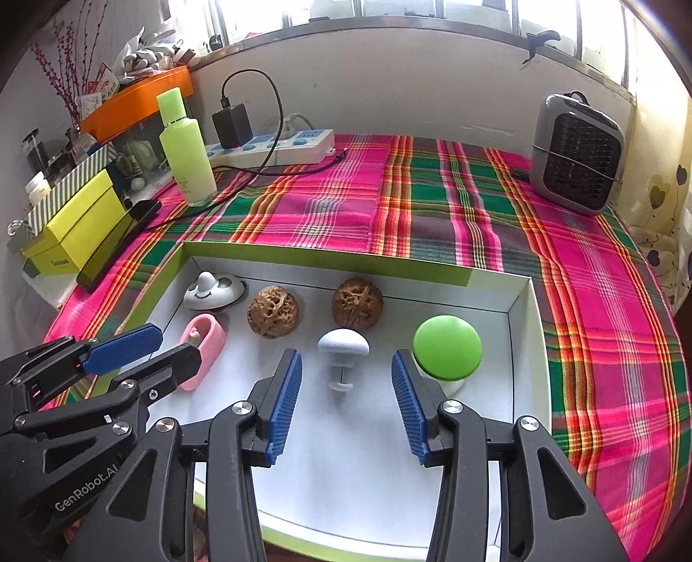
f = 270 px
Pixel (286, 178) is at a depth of 29.4 cm.
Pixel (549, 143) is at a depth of 18.7 cm.
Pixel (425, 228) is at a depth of 20.6 cm.
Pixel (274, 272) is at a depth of 17.6 cm.
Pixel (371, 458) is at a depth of 11.0 cm.
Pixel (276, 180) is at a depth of 29.1 cm.
